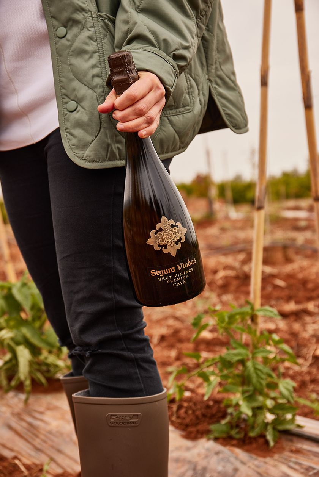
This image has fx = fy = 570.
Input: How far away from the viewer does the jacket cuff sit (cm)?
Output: 67.9 cm
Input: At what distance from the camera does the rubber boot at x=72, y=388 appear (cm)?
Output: 89.2 cm
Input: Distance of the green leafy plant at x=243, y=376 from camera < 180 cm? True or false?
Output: True
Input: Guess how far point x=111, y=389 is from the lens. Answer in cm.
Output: 73.6 cm
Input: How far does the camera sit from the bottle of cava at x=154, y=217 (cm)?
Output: 70.0 cm
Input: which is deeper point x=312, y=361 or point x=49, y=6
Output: Point x=312, y=361
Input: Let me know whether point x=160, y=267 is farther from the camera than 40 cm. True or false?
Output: True
